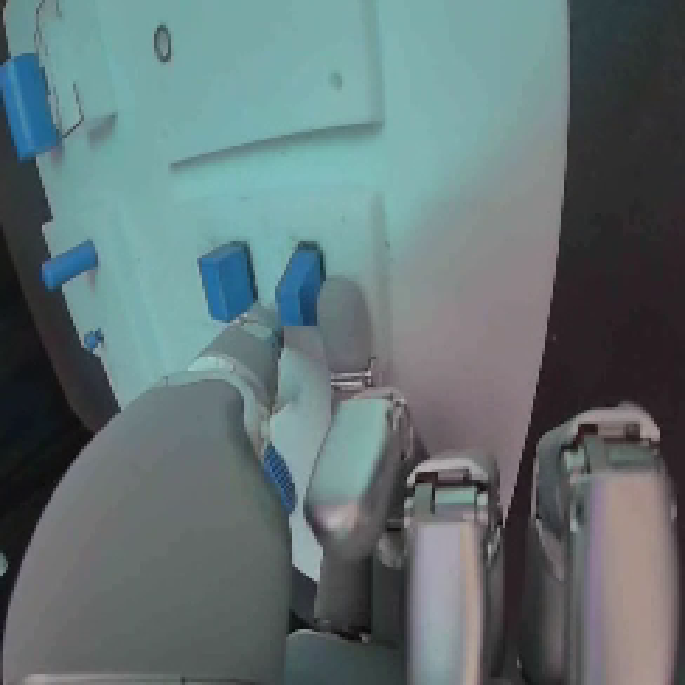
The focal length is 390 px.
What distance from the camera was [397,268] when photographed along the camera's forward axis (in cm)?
12.4

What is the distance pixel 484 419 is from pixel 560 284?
0.047 meters

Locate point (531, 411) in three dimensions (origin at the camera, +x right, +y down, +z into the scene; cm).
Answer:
(6.2, 1.6, 11.6)

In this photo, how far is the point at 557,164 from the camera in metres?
0.086

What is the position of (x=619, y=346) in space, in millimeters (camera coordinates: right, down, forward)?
(78, -2, 93)

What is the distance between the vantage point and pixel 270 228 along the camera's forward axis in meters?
0.140

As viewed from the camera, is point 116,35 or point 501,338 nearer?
point 501,338

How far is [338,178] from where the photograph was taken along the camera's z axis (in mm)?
123

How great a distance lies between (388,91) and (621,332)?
0.083 meters

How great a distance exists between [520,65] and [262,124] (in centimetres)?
8.2

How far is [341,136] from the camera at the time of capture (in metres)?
0.116

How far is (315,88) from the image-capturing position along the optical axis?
0.357ft

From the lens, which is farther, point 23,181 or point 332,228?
point 23,181

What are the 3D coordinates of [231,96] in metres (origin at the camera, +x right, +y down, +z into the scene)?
(-0.038, -0.072, 0.126)

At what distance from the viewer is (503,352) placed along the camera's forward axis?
0.377ft

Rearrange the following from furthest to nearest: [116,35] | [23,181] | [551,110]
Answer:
1. [23,181]
2. [116,35]
3. [551,110]

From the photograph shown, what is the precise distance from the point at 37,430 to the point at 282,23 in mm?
1205

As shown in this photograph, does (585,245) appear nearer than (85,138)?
Yes

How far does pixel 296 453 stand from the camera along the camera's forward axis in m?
0.199

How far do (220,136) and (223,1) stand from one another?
0.133ft

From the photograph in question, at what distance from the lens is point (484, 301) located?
0.369 feet

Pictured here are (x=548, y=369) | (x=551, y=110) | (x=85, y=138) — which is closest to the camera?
(x=551, y=110)

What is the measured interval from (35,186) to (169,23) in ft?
1.014
